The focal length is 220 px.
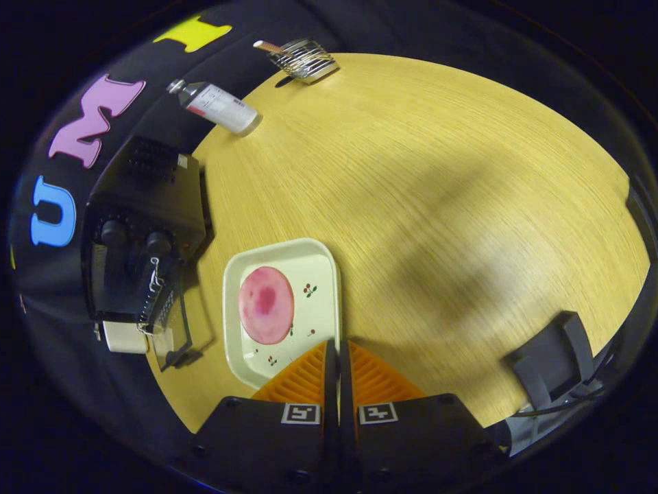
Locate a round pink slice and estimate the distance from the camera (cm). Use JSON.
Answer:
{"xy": [266, 304], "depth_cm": 20.5}

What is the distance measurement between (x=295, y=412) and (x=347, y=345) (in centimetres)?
7.8

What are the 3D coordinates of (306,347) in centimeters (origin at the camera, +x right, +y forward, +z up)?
(-2.0, 17.2, -9.7)

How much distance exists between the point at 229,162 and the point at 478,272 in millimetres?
380

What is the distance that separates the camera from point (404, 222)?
16.1 centimetres

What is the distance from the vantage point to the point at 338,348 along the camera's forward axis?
0.434 feet

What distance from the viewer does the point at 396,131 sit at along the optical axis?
0.180 meters

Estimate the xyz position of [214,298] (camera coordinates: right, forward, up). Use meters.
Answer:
(-0.158, 0.272, -0.078)

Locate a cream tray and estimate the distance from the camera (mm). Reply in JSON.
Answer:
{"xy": [316, 253], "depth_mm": 188}

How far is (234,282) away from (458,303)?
0.215m

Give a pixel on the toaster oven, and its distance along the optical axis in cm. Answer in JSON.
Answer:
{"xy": [144, 226], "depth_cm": 20.3}

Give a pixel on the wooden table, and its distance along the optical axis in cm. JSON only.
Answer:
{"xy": [440, 205], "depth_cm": 14.9}

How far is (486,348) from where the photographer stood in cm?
11.0

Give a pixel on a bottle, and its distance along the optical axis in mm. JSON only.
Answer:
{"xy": [218, 107], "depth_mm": 255}

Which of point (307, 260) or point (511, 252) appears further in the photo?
point (307, 260)

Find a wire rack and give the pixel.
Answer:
[305, 59]

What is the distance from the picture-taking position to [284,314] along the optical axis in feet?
0.630

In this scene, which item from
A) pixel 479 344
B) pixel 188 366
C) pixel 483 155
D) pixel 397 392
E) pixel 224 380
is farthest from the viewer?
pixel 188 366

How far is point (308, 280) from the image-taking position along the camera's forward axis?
0.617 ft

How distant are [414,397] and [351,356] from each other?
0.054 m

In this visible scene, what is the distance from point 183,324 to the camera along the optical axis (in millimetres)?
226

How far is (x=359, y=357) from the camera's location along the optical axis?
119 mm

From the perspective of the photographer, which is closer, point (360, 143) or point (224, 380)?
point (360, 143)
